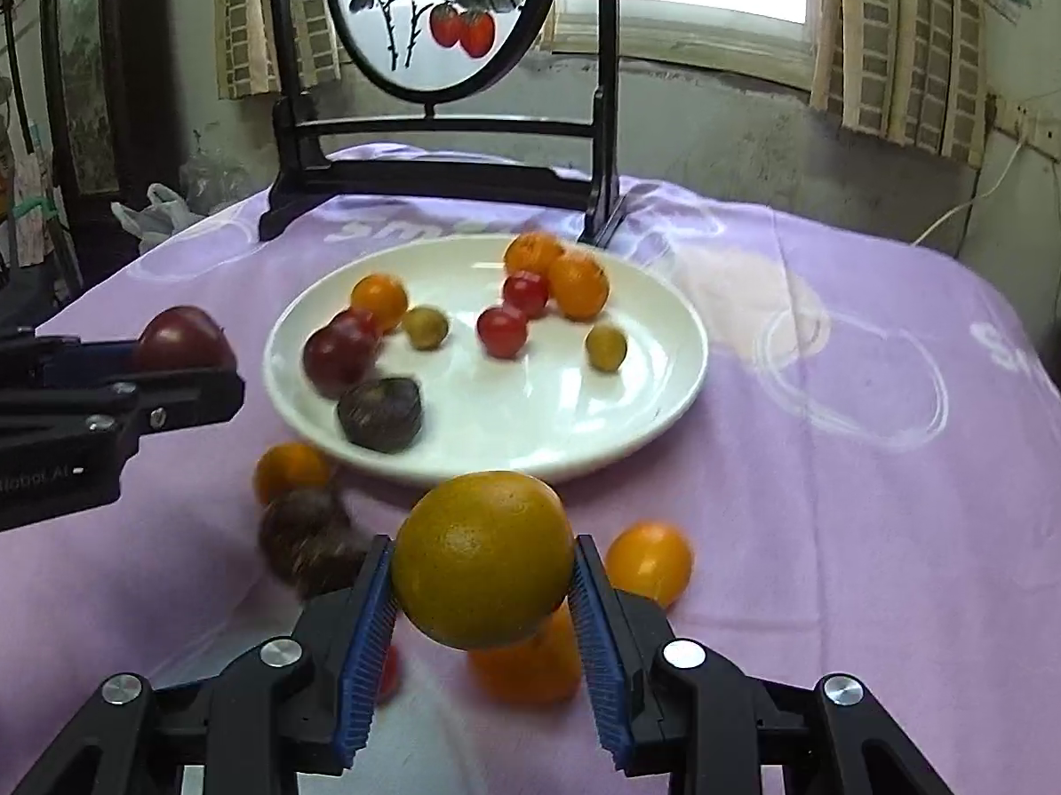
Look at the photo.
Q1. Need depth of the yellow-green orange from the camera. (Unit: centimetres)
A1. Looking through the camera, the yellow-green orange is about 10 centimeters away.

Q2. Would the yellow-green orange make it through a 2 centimeters-wide passage? Write 1 for yes and 0 for no.
A2. 0

